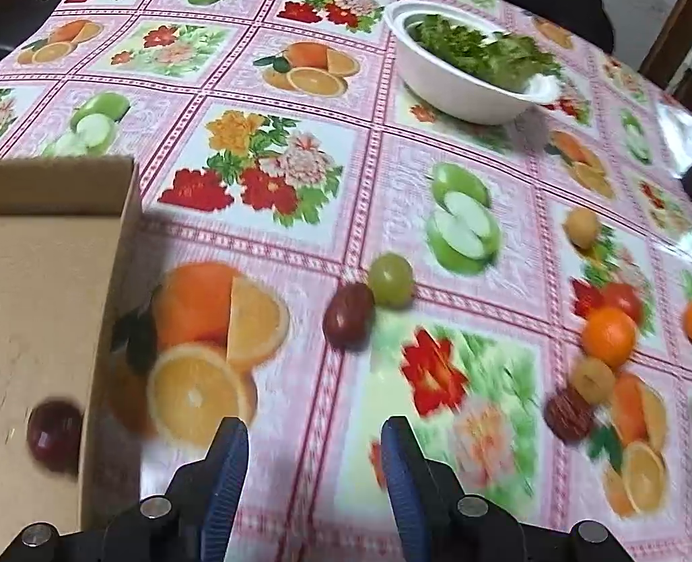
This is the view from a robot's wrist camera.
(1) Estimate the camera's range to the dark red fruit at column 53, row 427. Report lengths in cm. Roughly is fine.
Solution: The dark red fruit at column 53, row 427 sits about 11 cm away.
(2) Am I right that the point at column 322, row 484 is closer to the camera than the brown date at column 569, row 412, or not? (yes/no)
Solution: Yes.
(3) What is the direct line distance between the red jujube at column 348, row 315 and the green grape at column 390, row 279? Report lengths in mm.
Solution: 28 mm
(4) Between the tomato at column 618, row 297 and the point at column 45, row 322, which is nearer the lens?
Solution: The point at column 45, row 322 is nearer the lens.
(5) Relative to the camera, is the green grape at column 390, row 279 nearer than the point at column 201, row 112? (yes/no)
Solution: Yes.
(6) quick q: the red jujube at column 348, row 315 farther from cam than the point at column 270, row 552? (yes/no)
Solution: Yes.
